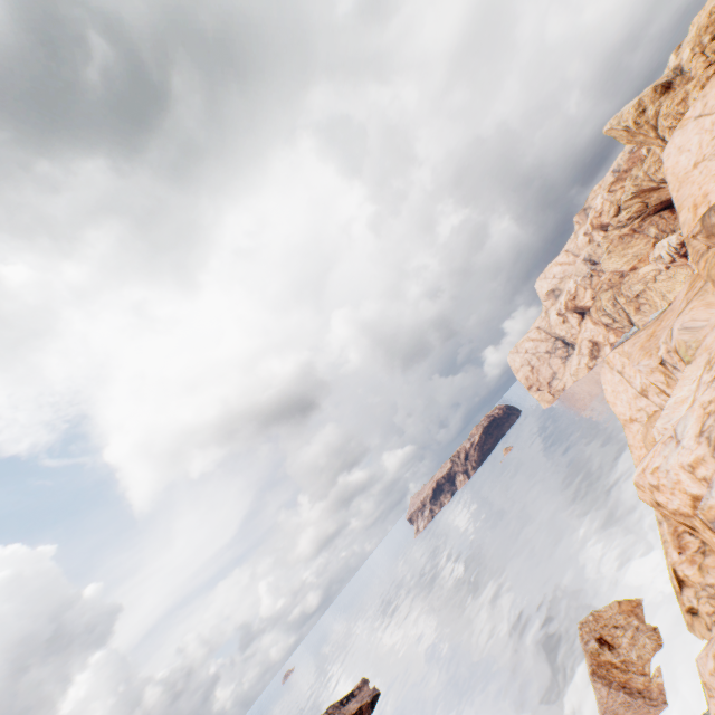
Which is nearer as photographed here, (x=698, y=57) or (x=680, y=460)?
(x=680, y=460)

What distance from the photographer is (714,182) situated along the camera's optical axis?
24156 millimetres

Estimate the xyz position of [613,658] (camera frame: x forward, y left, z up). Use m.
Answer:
(35.50, -25.46, -29.90)

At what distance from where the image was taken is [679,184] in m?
26.8

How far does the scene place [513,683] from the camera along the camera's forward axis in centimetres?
4747

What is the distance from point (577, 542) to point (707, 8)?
111201 mm

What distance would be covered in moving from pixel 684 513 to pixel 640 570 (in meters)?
40.2

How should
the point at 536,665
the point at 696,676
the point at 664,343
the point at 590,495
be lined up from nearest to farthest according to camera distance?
the point at 664,343, the point at 696,676, the point at 536,665, the point at 590,495

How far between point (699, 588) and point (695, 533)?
25.3 m

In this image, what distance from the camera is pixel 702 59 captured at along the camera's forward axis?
74188 mm

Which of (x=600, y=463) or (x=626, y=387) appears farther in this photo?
(x=600, y=463)

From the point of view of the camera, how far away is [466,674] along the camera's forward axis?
58.9 metres

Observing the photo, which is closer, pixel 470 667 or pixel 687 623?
pixel 687 623

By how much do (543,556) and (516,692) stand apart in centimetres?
2437

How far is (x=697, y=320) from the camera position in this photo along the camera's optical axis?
21.9 meters

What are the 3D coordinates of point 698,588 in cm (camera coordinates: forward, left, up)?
(3119, -2977, -2013)

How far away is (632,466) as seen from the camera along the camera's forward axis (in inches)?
2398

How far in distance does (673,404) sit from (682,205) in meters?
15.7

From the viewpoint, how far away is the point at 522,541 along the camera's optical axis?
78.1 meters

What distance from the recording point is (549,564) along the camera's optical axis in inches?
2414

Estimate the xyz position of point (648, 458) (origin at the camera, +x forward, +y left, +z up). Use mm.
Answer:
(14852, -12090, -4200)

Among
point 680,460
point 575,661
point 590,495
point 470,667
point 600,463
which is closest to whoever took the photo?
point 680,460

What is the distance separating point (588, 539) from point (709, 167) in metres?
54.2
